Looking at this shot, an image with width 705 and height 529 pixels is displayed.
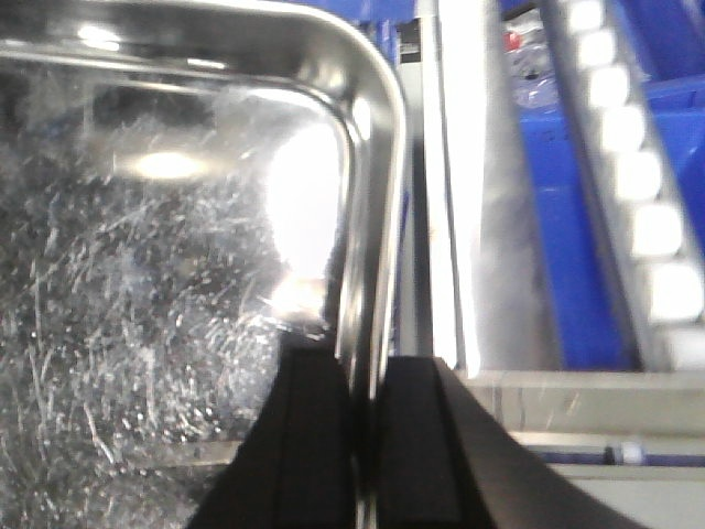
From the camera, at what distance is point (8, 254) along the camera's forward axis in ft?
0.531

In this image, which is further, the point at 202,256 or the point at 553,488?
the point at 202,256

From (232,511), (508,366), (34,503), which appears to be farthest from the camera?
(508,366)

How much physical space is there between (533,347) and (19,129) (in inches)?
7.89

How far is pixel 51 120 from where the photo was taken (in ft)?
0.579

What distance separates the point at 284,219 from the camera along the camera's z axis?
0.164 meters

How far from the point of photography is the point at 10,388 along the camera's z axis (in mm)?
153

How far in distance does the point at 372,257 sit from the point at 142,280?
0.226 feet

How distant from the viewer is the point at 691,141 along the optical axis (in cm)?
74.8

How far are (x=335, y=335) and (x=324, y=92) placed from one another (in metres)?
0.078

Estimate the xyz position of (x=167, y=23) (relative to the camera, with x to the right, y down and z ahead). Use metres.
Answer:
(-0.056, -0.067, 0.165)

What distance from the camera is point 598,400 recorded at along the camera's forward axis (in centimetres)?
21.5

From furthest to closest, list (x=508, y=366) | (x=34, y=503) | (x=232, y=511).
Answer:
1. (x=508, y=366)
2. (x=34, y=503)
3. (x=232, y=511)

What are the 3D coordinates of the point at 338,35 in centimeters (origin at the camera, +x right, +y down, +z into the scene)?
(-0.4, -6.1, 15.8)

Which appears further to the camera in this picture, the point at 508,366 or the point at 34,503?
the point at 508,366

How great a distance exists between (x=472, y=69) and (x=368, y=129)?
15.2cm

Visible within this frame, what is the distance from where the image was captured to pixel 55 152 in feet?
0.572

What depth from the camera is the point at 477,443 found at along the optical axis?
8.0 centimetres

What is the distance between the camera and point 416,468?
0.261ft

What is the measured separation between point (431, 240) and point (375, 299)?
0.114 metres

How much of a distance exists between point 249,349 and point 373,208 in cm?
5.5

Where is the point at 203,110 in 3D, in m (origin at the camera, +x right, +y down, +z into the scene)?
(-0.048, -0.044, 0.176)

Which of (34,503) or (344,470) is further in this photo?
(34,503)
